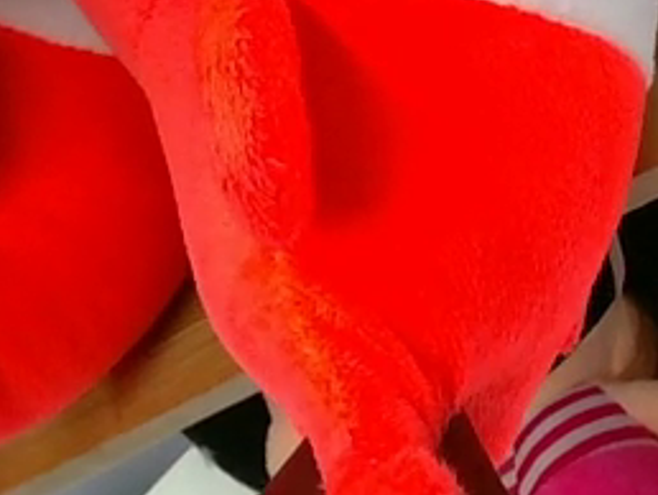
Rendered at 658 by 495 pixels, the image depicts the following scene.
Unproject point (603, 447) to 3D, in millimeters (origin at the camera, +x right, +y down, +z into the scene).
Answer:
(97, 71, 346)

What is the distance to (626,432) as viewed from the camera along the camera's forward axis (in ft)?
1.146

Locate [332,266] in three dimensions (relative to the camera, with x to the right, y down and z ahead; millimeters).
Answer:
(1, 2, 117)

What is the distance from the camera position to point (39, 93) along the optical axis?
22.7 cm

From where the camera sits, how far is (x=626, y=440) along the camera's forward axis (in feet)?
1.140

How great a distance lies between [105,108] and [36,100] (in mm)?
14

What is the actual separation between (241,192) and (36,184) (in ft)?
0.396

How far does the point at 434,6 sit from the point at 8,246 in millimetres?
133

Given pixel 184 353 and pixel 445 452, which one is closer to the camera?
pixel 445 452

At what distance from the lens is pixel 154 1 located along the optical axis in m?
0.145

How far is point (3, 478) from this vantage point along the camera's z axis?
29.1 cm

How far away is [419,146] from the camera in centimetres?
12.3

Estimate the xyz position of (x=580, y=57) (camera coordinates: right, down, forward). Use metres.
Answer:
(0.032, -0.024, 0.128)

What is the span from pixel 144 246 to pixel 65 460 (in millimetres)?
73

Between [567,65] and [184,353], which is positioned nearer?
[567,65]

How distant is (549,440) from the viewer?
0.355 meters

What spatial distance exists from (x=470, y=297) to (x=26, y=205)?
0.137 metres

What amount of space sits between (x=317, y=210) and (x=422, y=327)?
0.019 metres

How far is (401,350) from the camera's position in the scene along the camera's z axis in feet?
0.368

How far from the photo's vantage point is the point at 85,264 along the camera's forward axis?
0.762ft
